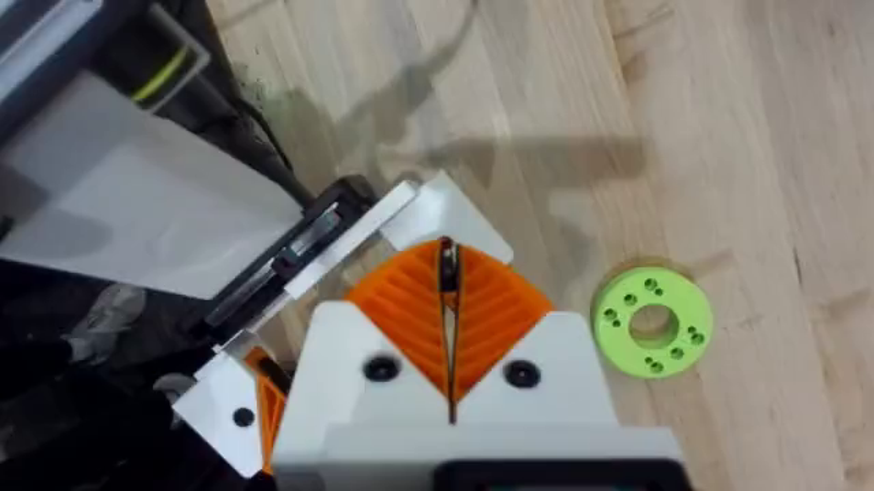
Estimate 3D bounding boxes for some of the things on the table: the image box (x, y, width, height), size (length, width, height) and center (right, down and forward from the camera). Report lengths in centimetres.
- green ring: [591, 267, 122, 112]; [9.0, 8.6, 2.1]; [16.7, 5.9, 39.5] cm

